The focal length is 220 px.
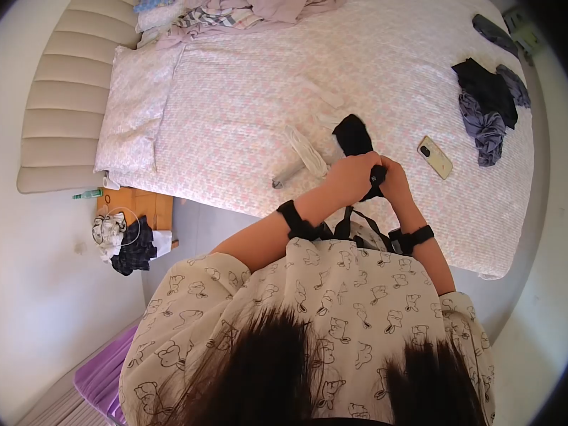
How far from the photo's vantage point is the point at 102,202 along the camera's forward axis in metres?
1.01

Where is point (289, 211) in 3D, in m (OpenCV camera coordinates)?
(0.008, -0.002, 0.312)

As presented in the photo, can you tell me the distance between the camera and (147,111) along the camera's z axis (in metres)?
0.77

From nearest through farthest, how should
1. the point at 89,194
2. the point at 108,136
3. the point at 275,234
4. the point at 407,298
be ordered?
the point at 407,298, the point at 275,234, the point at 108,136, the point at 89,194

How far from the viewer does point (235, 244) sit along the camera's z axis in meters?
0.32

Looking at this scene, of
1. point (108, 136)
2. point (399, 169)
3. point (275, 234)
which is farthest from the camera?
point (108, 136)

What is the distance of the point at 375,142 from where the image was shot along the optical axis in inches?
26.84

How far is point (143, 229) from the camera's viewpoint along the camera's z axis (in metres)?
1.02

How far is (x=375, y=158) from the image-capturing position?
0.33 meters

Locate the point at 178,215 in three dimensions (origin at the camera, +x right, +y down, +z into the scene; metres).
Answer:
(-0.761, 0.017, 1.451)

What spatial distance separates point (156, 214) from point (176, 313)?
1.25 m

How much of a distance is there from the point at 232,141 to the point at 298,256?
0.64 m

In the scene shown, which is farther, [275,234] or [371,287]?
[275,234]

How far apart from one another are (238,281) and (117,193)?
3.787 feet

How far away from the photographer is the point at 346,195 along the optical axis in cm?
31.0

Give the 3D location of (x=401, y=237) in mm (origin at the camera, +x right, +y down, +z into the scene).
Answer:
(224, 45, 367)

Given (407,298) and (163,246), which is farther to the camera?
(163,246)

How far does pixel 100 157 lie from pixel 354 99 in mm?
1157

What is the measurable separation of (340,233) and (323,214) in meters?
0.08

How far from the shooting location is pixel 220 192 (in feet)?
2.65

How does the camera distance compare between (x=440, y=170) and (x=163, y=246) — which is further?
(x=163, y=246)

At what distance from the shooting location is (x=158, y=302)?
20.7 cm

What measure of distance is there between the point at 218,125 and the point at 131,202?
65.8cm
